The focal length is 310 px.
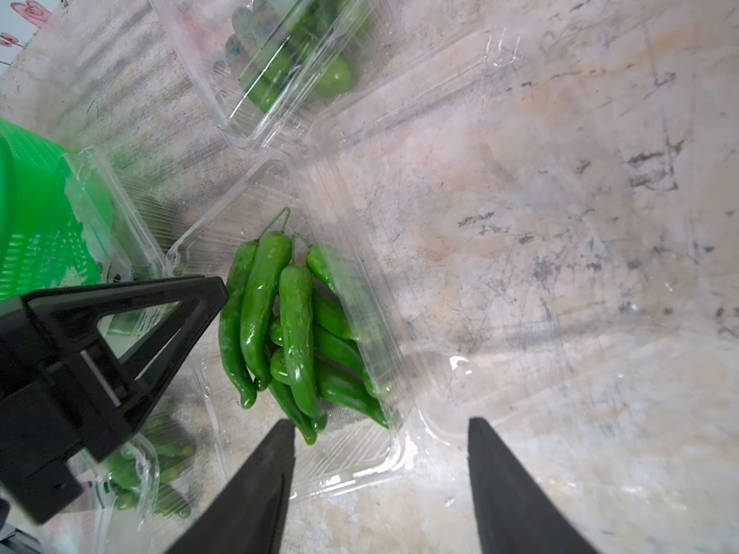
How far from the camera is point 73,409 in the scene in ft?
0.392

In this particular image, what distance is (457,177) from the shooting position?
185 millimetres

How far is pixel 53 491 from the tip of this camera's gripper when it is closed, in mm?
114

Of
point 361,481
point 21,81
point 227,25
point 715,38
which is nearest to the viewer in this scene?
point 715,38

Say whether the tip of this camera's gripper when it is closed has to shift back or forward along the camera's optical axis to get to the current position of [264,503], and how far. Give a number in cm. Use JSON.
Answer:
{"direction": "back", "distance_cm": 2.1}

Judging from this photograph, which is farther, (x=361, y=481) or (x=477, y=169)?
(x=361, y=481)

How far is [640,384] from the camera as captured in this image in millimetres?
145

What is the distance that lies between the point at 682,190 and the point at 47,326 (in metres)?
0.267

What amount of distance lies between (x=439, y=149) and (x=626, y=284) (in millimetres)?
121

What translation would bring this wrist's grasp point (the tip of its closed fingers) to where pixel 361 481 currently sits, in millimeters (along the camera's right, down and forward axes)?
(-9, 83, 121)

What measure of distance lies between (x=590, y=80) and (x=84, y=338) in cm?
25.5

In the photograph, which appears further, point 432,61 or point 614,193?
point 432,61

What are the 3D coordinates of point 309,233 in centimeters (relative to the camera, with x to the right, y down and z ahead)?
(-4.6, -3.2, 23.9)

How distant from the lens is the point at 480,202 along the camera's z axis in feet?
0.587

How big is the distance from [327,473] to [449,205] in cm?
19.7

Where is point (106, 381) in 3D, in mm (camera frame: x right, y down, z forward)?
(-107, 39, 132)

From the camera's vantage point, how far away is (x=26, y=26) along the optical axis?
0.483 m

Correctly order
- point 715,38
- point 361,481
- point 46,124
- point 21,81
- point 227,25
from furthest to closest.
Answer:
point 21,81 → point 46,124 → point 227,25 → point 361,481 → point 715,38

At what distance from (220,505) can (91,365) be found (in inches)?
3.83

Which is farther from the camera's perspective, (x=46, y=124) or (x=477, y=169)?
(x=46, y=124)

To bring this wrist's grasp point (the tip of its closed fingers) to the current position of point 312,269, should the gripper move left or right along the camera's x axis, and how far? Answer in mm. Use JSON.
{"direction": "left", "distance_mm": 39}

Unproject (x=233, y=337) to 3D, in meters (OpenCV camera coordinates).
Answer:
(-0.084, 0.034, 0.197)

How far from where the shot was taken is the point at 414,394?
7.86 inches

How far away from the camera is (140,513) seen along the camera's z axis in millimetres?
242

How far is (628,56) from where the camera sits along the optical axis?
0.477ft

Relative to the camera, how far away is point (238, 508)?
6.6 cm

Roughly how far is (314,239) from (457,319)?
0.118 metres
